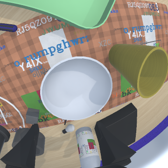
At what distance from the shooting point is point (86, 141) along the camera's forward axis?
230 mm

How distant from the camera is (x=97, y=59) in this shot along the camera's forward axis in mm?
190

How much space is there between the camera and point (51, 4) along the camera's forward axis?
0.124 meters

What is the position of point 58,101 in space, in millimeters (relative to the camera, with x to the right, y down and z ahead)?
(-51, 35, 197)

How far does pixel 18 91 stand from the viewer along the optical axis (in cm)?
17.9

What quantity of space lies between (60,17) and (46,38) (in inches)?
1.81

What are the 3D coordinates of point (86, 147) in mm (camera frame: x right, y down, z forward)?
(15, 152, 214)

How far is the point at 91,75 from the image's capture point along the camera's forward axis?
19.6 cm

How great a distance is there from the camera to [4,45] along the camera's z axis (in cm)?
13.2

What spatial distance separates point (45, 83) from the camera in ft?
0.514

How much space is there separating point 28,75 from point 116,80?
0.184m

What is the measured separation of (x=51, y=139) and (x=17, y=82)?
0.696 ft

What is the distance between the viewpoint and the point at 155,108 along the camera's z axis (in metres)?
0.341

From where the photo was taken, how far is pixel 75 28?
6.09 inches

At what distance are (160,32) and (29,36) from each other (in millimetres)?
315

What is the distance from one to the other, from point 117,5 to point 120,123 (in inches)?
10.91

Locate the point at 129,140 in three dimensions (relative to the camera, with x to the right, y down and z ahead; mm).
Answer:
(195, 219, 340)
